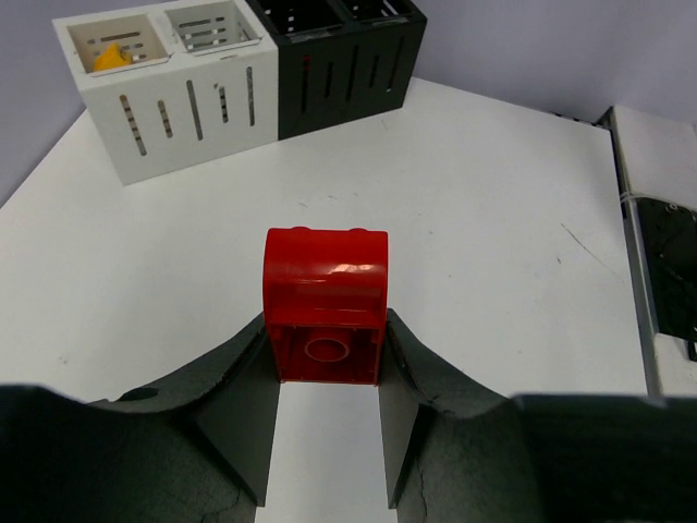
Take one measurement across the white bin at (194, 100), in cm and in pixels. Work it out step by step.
Actual span ≈ 18.4 cm
Edges: (86, 103), (275, 48)
Apparent span = √((275 - 86)² + (103 - 48)²) = 197 px
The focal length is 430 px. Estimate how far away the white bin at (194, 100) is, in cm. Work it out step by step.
Distance = focal length · actual span / apparent span = 430 · 18.4 / 197 = 40.2 cm
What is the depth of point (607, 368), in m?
0.442
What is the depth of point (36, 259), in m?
0.415
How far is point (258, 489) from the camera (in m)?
0.104
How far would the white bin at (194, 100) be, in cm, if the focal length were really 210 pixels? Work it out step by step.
Distance = focal length · actual span / apparent span = 210 · 18.4 / 197 = 19.6 cm
